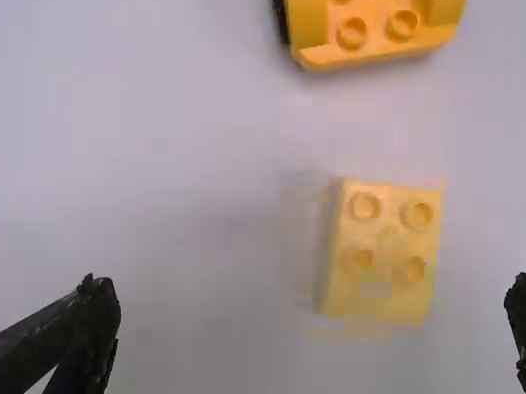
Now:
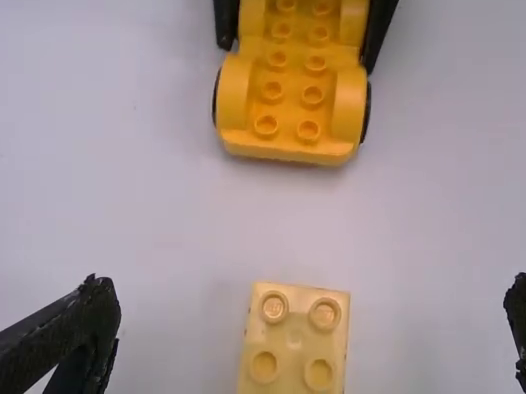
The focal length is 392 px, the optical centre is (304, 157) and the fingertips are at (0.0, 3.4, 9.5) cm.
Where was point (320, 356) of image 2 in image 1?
[413, 253]
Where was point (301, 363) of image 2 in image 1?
[394, 260]
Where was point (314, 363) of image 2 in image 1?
[407, 260]
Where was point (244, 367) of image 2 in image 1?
[337, 263]
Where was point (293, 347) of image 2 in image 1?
[386, 245]
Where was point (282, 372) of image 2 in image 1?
[375, 269]
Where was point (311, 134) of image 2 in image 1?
[408, 27]
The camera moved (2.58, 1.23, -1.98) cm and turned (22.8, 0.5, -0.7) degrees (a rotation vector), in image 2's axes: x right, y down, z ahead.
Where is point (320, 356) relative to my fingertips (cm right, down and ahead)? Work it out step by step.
In image 1: (413, 253)
Lens distortion: small
With the camera's turn undone = (413, 253) rotated by (-22.8, -0.5, 0.7) degrees = (429, 449)
Parallax in x = 429 - 320 = 109 px
Pixels from centre = 429 - 304 = 125 px
Depth = (focal length · move right - pixels from centre · move ahead) / parallax = (392 · 2.58 - 125 · (-1.98)) / 109 = (1011.36 - (-247.5)) / 109 = 1258.86 / 109 = 11.5 cm
Right of the camera = (x - centre x) · depth / focal length = (320 - 304) · 11.5 / 392 = 0.5 cm
Down from the camera = (y - centre y) · depth / focal length = (356 - 157) · 11.5 / 392 = 5.8 cm
From the fingertips = (right, down, depth) - fingertips = (0.5, 5.8, 11.5) - (0.0, 3.4, 9.5) = (0.5, 2.4, 2.0) cm
Is that point where the fingertips would close? no
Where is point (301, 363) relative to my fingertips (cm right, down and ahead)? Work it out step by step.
In image 1: (394, 260)
Lens distortion: small
With the camera's turn undone = (394, 260) rotated by (-22.8, -0.5, 0.7) degrees = (407, 459)
Parallax in x = 407 - 301 = 106 px
Pixels from centre = 407 - 304 = 103 px
Depth = (focal length · move right - pixels from centre · move ahead) / parallax = (392 · 2.58 - 103 · (-1.98)) / 106 = (1011.36 - (-203.94)) / 106 = 1215.3 / 106 = 11.5 cm
Right of the camera = (x - centre x) · depth / focal length = (301 - 304) · 11.5 / 392 = -0.1 cm
Down from the camera = (y - centre y) · depth / focal length = (363 - 157) · 11.5 / 392 = 6.0 cm
From the fingertips = (right, down, depth) - fingertips = (-0.1, 6.0, 11.5) - (0.0, 3.4, 9.5) = (-0.1, 2.6, 2.0) cm
Is that point where the fingertips would close? no
